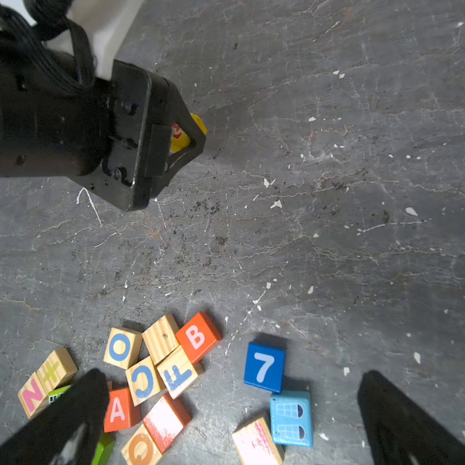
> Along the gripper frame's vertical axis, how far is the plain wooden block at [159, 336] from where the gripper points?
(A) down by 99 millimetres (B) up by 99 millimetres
A
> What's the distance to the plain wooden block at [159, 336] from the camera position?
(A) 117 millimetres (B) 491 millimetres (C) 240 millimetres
C
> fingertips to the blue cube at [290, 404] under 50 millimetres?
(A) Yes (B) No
B
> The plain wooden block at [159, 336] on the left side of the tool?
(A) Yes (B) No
A
